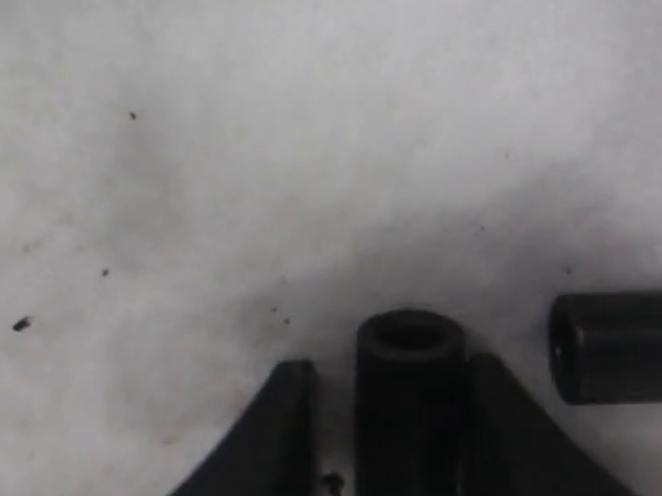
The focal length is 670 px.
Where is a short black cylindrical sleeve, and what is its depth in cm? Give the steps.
Position in the image: (409, 435)
Edges: (353, 425), (463, 429)
Apparent span = √((463 - 353)² + (429 - 425)²) = 110 px
Real span ≈ 1.8 cm
Depth = focal length × real span / apparent span = 670 × 1.8 / 110 = 11.0 cm
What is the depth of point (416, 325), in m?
0.108
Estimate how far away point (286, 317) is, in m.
0.113
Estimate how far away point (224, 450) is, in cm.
9.1
